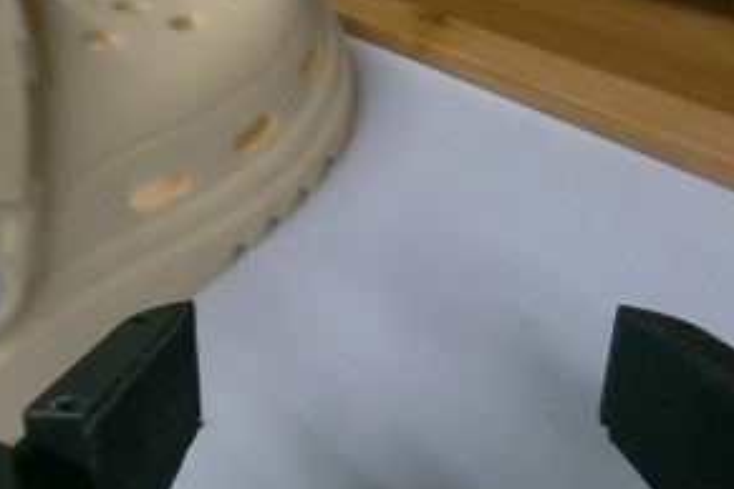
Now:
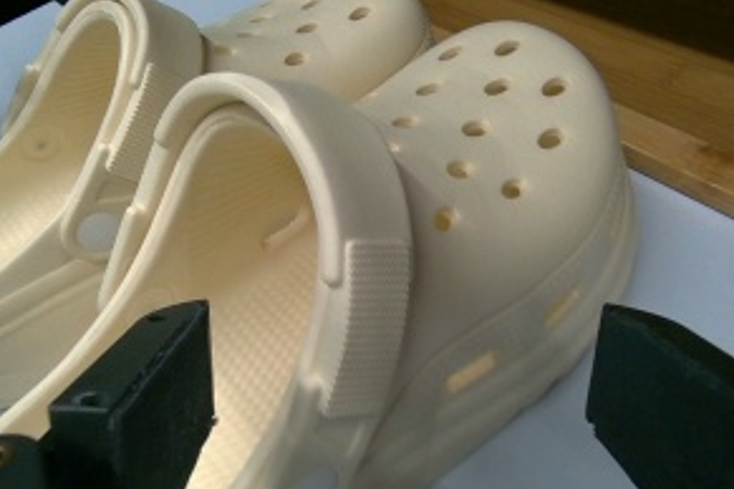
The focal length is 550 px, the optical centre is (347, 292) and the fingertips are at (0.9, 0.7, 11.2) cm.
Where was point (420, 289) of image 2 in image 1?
[56, 93]
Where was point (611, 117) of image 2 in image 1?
out of view
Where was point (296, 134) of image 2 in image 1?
out of view
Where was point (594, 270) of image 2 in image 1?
[288, 105]
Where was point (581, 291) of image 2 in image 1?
[278, 125]
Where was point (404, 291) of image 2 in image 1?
[17, 80]
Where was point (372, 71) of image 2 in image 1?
out of view
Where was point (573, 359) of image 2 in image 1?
[283, 195]
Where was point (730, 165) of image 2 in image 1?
[440, 25]
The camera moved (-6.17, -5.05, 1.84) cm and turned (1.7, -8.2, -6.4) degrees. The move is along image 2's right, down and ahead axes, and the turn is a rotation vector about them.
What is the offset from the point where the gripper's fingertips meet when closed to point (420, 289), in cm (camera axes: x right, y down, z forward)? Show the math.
Match in image 1: (56, 93)
Lens distortion: small
Without the rotation = (56, 93) rotated by (-1.7, 8.2, 6.4) degrees = (173, 97)
Parallax in x = 173 - 420 = -247 px
Pixels from centre = 173 - 347 = -174 px
Depth = (focal length * move right - pixels from centre * move ahead) / parallax = (550 * (-6.17) - (-174) * 1.84) / (-247) = (-3393.5 - (-320.16)) / (-247) = -3073.34 / (-247) = 12.4 cm
Right of the camera = (x - centre x) * depth / focal length = (420 - 347) * 12.4 / 550 = 1.6 cm
Down from the camera = (y - centre y) * depth / focal length = (289 - 292) * 12.4 / 550 = -0.1 cm
Offset = (right, down, depth) - fingertips = (1.6, -0.1, 12.4) - (0.9, 0.7, 11.2) = (0.7, -0.8, 1.2) cm
Is that point where the fingertips would close? maybe
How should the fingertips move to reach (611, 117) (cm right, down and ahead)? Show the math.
Match in image 1: out of view, so can't triangulate
Depth by eye ≈ 17.0 cm
Right of the camera = (x - centre x) * depth / focal length = (611 - 347) * 17.0 / 550 = 8.2 cm
Down from the camera = (y - centre y) * depth / focal length = (117 - 292) * 17.0 / 550 = -5.4 cm
Offset = (right, down, depth) - fingertips = (8.2, -5.4, 17.0) - (0.9, 0.7, 11.2) = (7.3, -6.1, 5.8) cm
Is that point where the fingertips would close? no
